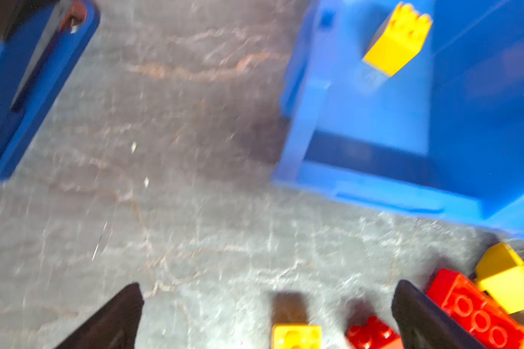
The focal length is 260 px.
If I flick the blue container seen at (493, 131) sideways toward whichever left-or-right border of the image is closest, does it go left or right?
Right.
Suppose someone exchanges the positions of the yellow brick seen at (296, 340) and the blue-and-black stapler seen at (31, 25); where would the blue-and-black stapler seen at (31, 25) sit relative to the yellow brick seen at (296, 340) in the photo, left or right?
Right.
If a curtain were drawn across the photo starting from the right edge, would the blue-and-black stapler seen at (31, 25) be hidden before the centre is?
No.
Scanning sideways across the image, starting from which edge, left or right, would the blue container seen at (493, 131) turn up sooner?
Right.
